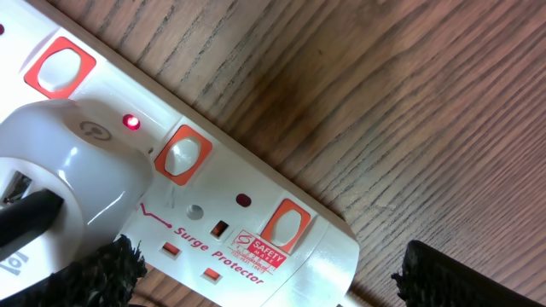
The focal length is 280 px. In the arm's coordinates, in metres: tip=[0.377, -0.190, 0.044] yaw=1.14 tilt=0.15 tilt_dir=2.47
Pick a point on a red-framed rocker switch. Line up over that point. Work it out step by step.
Red-framed rocker switch: at (182, 153)
Going straight down, the gripper lands at: (268, 215)
Error right in the picture ≈ -0.035 m
Error up in the picture ≈ 0.027 m
Picture right, in the arm's axes = (cos(yaw), sin(yaw)) = (cos(1.14), sin(1.14)) = (0.418, 0.909)
Picture up, in the arm's axes = (-sin(yaw), cos(yaw)) = (-0.909, 0.418)
Move = error right × picture right + error up × picture up = -0.035 × (0.418, 0.909) + 0.027 × (-0.909, 0.418) = (-0.039, -0.021) m
Goal = tip + move = (0.377, -0.190) + (-0.039, -0.021) = (0.338, -0.211) m
Length of the move = √((-0.039)² + (-0.021)²) = 0.044 m
Lined up to begin with (within 0.02 m)? 0.044 ≥ 0.02, so no
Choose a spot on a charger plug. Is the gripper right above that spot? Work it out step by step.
Charger plug: at (69, 184)
Going straight down, the gripper lands at: (268, 215)
Error right in the picture ≈ -0.055 m
Error up in the picture ≈ 0.030 m
Picture right, in the arm's axes = (cos(yaw), sin(yaw)) = (cos(1.14), sin(1.14)) = (0.418, 0.909)
Picture up, in the arm's axes = (-sin(yaw), cos(yaw)) = (-0.909, 0.418)
Move = error right × picture right + error up × picture up = -0.055 × (0.418, 0.909) + 0.030 × (-0.909, 0.418) = (-0.050, -0.037) m
Goal = tip + move = (0.377, -0.190) + (-0.050, -0.037) = (0.327, -0.227) m
Length of the move = √((-0.050)² + (-0.037)²) = 0.062 m
Lined up (within 0.02 m)? 0.062 ≥ 0.02, so no
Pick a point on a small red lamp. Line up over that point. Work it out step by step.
Small red lamp: at (132, 122)
Going straight down, the gripper lands at: (268, 215)
Error right in the picture ≈ -0.054 m
Error up in the picture ≈ 0.040 m
Picture right, in the arm's axes = (cos(yaw), sin(yaw)) = (cos(1.14), sin(1.14)) = (0.418, 0.909)
Picture up, in the arm's axes = (-sin(yaw), cos(yaw)) = (-0.909, 0.418)
Move = error right × picture right + error up × picture up = -0.054 × (0.418, 0.909) + 0.040 × (-0.909, 0.418) = (-0.059, -0.032) m
Goal = tip + move = (0.377, -0.190) + (-0.059, -0.032) = (0.318, -0.222) m
Length of the move = √((-0.059)² + (-0.032)²) = 0.067 m
Lined up to begin with (within 0.02 m)? 0.067 ≥ 0.02, so no
